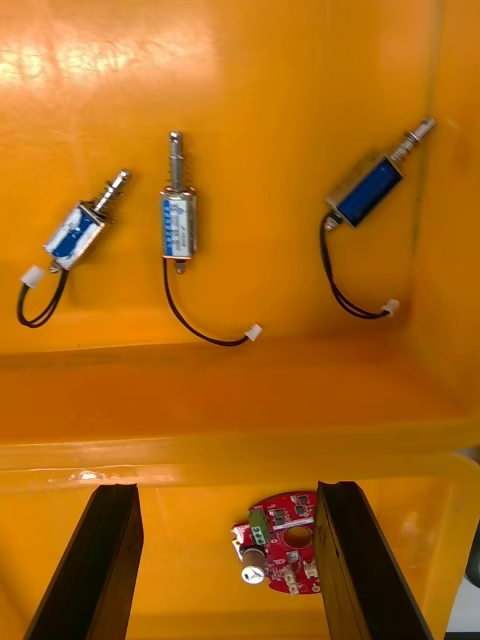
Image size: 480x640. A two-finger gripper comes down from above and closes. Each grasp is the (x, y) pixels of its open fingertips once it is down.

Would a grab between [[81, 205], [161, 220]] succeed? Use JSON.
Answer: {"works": false, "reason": "finger_hits_object"}

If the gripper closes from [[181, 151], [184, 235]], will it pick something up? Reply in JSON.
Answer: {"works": false, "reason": "too_narrow"}

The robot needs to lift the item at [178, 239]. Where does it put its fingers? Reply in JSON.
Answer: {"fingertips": [[142, 192], [221, 198]]}

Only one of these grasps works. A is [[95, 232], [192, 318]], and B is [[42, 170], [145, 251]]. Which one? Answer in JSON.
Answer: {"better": "B", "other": "finger_hits_object"}

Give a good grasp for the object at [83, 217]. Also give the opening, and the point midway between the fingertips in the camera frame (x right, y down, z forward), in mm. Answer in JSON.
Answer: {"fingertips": [[59, 187], [126, 244]], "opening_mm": 38, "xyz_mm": [-64, -44, 182]}

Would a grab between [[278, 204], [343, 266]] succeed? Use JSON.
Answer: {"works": false, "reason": "misses"}

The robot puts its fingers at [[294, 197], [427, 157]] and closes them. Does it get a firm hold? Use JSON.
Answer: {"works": false, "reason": "blocked"}

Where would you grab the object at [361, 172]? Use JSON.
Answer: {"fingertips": [[333, 157], [387, 218]]}

